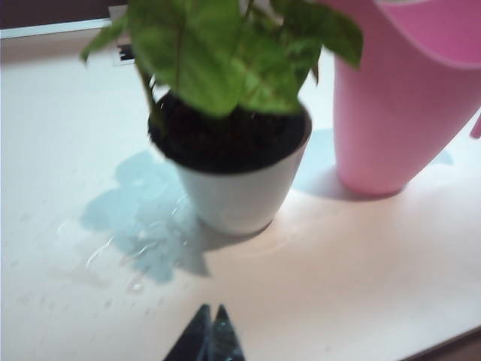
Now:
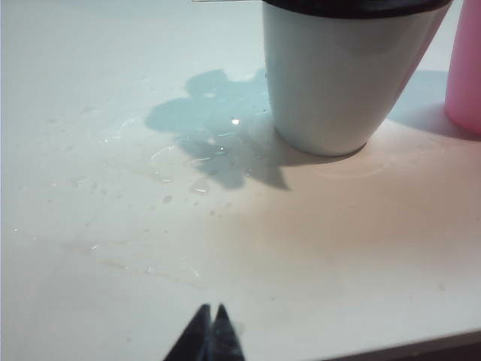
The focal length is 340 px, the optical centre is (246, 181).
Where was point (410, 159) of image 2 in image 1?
[308, 228]
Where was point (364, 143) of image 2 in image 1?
[271, 219]
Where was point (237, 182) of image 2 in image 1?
[168, 275]
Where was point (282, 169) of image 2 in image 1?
[205, 255]
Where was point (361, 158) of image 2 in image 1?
[268, 233]
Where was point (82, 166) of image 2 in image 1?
[26, 281]
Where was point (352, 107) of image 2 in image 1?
[251, 210]
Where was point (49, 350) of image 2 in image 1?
out of view
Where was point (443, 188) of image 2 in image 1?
[332, 254]
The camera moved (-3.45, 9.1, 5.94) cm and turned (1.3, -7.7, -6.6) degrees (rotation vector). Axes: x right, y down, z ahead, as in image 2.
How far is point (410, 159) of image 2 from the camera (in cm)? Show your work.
Match in image 1: (308, 228)
Lens distortion: small
Corrected for the turn = (308, 228) rotated by (-1.3, 7.7, 6.6) degrees = (350, 247)
Disparity in y = 247 − 159 = 88 px
Pixels from centre = 247 − 181 = 66 px
Depth = (focal length × move down − pixels from centre × move ahead) / disparity = (340 × 9.1 − 66 × 5.94) / 88 = (3094 − 392.04) / 88 = 2701.96 / 88 = 30.7 cm
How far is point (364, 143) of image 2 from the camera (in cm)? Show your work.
Match in image 1: (271, 219)
Lens distortion: small
Corrected for the turn = (271, 219) rotated by (-1.3, 7.7, 6.6) degrees = (313, 233)
Disparity in y = 233 − 143 = 90 px
Pixels from centre = 233 − 181 = 52 px
Depth = (focal length × move down − pixels from centre × move ahead) / disparity = (340 × 9.1 − 52 × 5.94) / 90 = (3094 − 308.88) / 90 = 2785.12 / 90 = 30.9 cm
